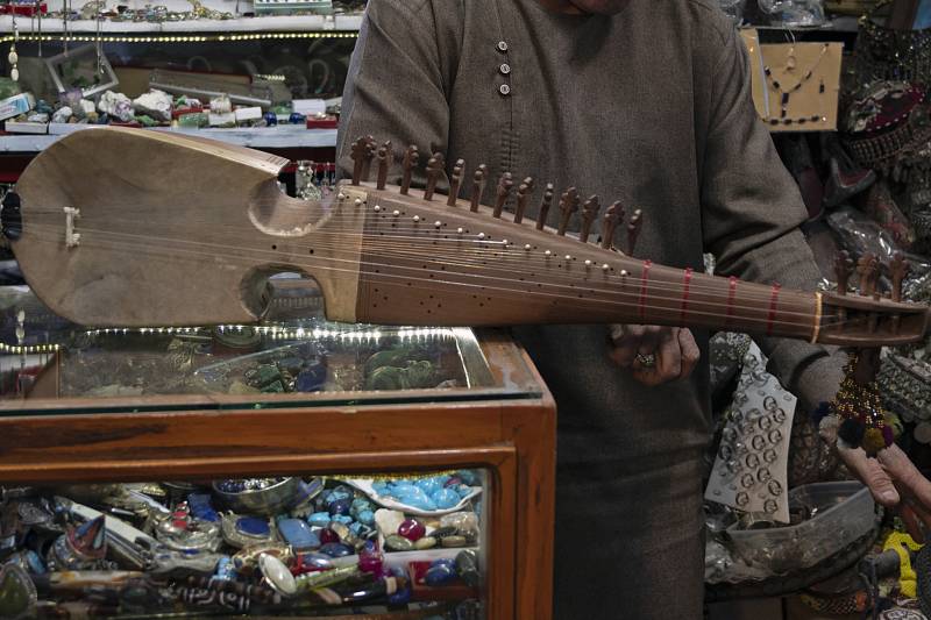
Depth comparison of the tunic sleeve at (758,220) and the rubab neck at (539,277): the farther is the tunic sleeve.
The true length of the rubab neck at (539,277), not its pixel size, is 0.42 metres.
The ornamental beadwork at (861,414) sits 1.51 metres from the camera.
